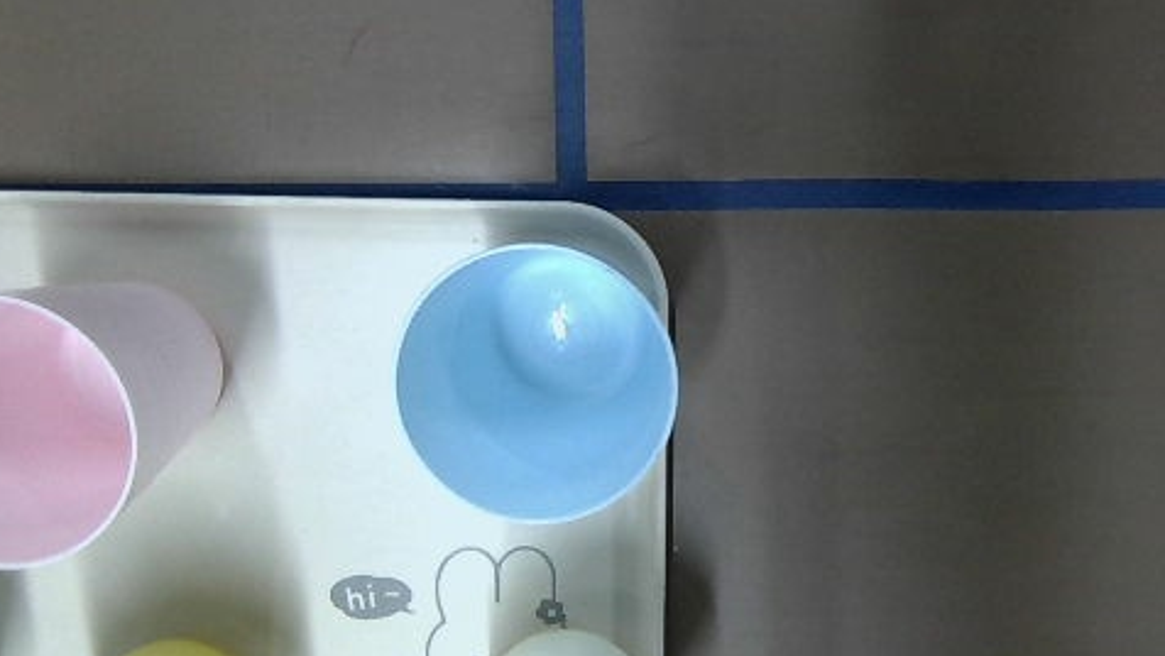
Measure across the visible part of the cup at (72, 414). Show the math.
Actual size ≈ 7.4 cm
Opposite edges: (72, 287), (72, 551)
Size in pixels = 551 − 287 = 264 px
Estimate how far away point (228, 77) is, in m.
0.372
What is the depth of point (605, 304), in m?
0.383
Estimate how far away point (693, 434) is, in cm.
39.5
